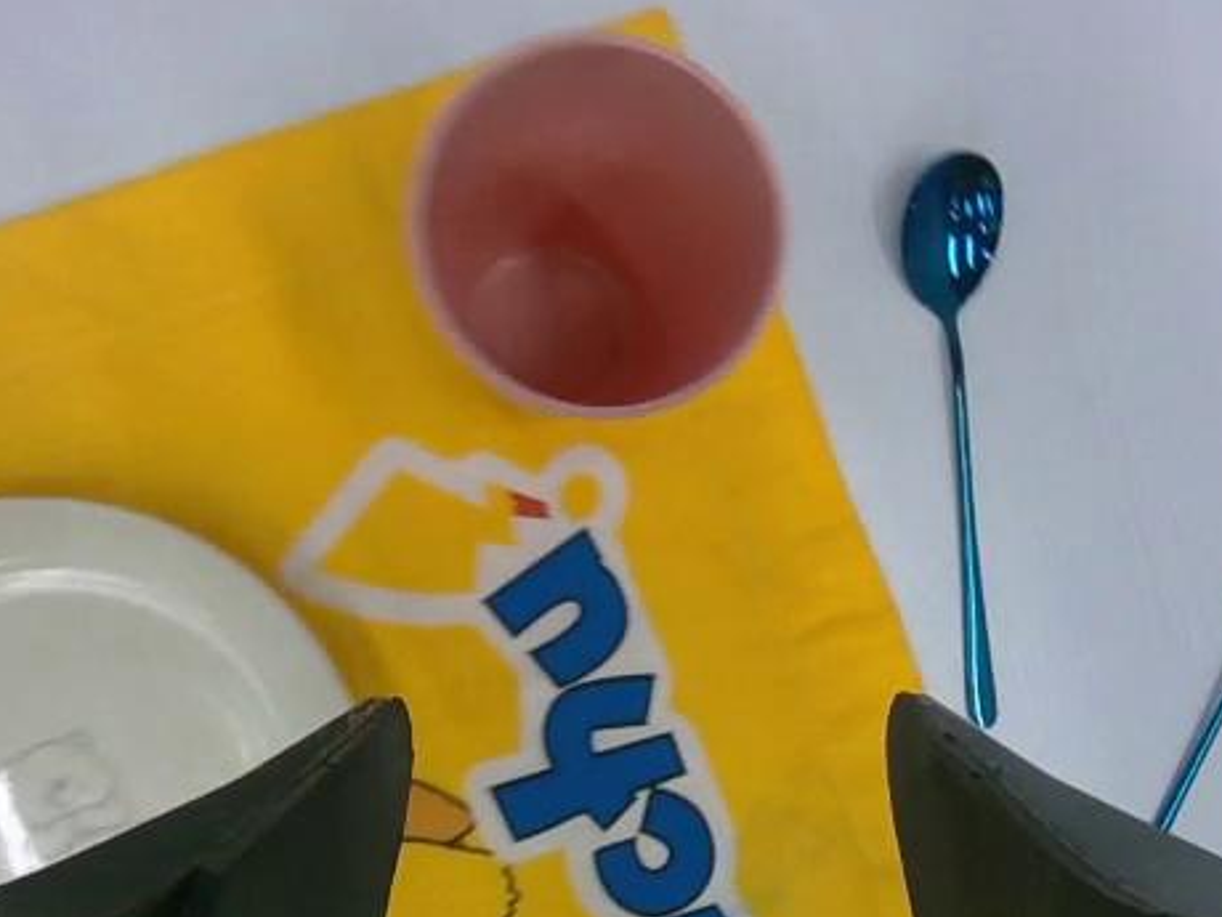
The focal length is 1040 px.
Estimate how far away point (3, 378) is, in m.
0.328
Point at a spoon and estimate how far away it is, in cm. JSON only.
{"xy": [952, 221], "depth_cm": 35.9}
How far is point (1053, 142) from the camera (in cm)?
38.8
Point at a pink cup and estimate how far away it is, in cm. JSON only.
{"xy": [599, 208], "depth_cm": 31.2}
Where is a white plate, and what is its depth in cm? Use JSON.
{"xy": [14, 679], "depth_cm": 33.1}
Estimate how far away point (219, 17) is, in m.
0.335
